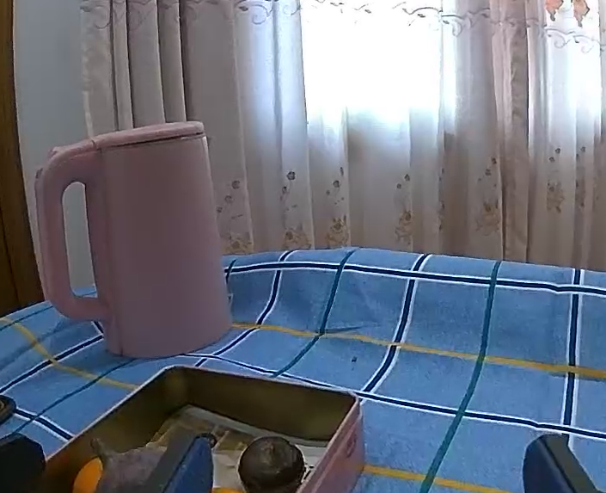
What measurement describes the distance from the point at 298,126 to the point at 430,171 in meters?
0.423

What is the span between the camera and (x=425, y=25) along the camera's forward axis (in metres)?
1.322

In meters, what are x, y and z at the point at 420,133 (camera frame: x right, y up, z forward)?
(0.309, 0.306, 1.372)

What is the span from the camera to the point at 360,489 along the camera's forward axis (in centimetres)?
28.5

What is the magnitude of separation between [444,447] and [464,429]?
0.026 m

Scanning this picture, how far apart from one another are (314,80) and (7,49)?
707mm

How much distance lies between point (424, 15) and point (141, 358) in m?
1.206

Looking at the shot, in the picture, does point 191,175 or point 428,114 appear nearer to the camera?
point 191,175

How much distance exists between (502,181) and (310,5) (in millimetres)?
750

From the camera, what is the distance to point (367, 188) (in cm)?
136.0

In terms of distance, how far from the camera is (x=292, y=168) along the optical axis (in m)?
1.191

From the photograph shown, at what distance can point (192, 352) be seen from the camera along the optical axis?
49.7 cm

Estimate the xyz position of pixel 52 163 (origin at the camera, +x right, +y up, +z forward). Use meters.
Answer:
(-0.221, 0.077, 0.424)

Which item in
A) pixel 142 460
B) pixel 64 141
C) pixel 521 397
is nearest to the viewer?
pixel 142 460

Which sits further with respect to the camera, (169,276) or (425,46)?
(425,46)

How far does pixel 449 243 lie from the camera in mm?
1502

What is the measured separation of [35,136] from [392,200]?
887 mm

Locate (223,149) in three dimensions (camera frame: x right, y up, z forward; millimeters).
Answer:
(-174, 212, 1131)

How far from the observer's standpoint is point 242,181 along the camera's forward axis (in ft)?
3.790

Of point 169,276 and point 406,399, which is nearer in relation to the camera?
point 406,399

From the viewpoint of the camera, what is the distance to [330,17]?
118.9 cm

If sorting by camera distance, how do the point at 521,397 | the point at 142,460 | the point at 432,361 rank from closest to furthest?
the point at 142,460 → the point at 521,397 → the point at 432,361

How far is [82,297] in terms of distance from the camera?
476 mm
